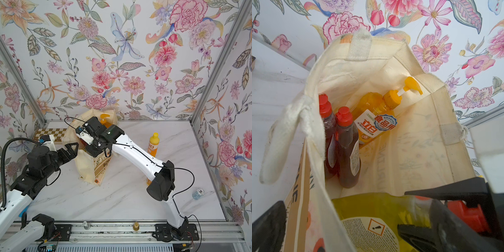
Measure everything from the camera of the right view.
Left/right offset of the bag at (x=418, y=157) with respect to the end effector? No need to be exact.
118 mm to the right
how much further forward from the jaw tips to the bag at (x=418, y=157)
No need to be exact.
168 mm
